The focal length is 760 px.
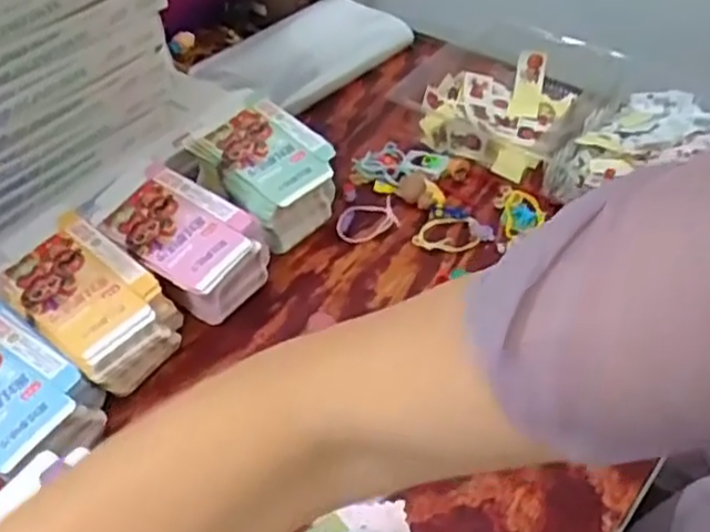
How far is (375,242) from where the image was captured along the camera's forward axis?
0.691 meters

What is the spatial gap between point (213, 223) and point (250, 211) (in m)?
0.040

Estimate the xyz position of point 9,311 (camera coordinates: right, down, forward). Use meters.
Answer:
(-0.264, 0.035, 0.576)

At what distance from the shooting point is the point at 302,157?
68.2 cm

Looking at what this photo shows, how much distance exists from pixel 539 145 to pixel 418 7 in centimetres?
21.0

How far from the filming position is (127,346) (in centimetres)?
55.1

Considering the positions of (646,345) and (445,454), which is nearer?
(646,345)

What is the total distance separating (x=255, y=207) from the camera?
2.141 feet

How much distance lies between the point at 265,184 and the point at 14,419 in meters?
0.271

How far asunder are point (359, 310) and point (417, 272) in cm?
6.8

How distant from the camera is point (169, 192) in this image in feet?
2.119

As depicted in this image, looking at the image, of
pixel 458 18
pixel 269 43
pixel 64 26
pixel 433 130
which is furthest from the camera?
pixel 269 43

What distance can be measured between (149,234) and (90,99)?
14.2 cm

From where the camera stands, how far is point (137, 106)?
70.6cm

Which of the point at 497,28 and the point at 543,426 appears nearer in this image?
the point at 543,426

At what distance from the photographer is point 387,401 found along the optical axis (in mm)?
279

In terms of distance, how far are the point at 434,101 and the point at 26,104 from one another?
1.247ft

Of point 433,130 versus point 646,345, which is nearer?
point 646,345

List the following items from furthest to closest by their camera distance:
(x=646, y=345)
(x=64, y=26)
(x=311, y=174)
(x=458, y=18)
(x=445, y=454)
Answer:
1. (x=458, y=18)
2. (x=311, y=174)
3. (x=64, y=26)
4. (x=445, y=454)
5. (x=646, y=345)

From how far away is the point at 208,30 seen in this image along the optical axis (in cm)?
96.7

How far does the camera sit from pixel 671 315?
0.224 metres

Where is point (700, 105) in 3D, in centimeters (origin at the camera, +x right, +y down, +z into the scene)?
(34.3, -15.9, 75.6)

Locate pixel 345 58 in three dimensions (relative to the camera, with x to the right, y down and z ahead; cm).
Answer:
(-1.2, -26.2, 95.4)
